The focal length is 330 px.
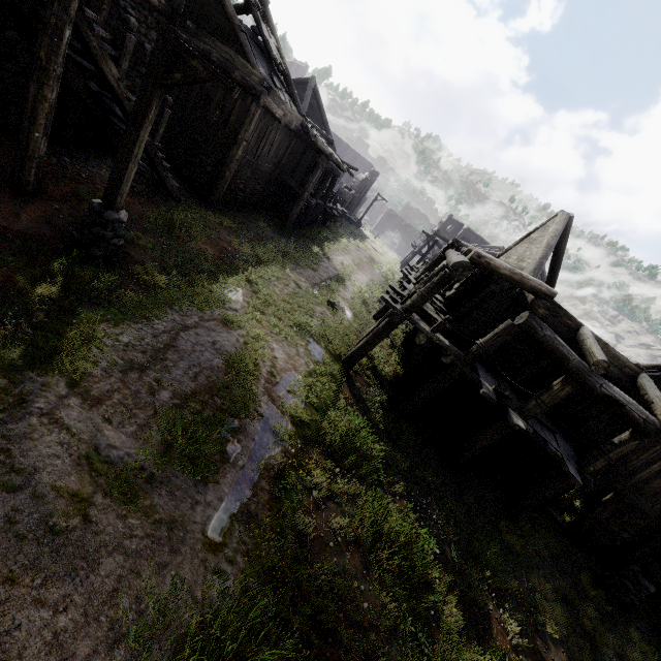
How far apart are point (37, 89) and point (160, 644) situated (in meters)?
9.63

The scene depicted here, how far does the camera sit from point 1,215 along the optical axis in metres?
6.77

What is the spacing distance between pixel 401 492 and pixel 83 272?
28.4ft

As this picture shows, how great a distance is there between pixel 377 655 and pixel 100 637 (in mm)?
3629

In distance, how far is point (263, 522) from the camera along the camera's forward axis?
5020 mm

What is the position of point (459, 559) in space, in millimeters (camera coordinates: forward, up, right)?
(7547, -5224, 2936)

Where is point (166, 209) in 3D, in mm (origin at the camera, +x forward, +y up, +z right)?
(11922, 4378, -5905)

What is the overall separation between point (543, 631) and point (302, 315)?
1049 centimetres

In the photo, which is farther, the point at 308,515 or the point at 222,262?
the point at 222,262

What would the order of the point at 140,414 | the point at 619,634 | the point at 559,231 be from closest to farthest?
the point at 140,414
the point at 619,634
the point at 559,231

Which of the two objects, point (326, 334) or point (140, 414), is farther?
point (326, 334)

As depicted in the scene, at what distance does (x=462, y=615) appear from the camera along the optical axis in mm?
6578

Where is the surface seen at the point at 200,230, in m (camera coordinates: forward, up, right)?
(12.41, 3.74, -4.87)

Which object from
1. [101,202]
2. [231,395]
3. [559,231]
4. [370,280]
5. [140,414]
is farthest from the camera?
[370,280]

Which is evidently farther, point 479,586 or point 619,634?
point 619,634

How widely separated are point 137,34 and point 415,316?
12145mm

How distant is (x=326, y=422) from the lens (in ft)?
26.2

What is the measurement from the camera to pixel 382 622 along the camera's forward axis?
16.5ft

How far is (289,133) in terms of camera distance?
1753cm

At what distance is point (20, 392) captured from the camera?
14.0ft

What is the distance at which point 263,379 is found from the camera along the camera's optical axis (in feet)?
25.1

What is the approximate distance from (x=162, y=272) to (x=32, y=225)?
2.64m

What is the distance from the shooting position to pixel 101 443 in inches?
173
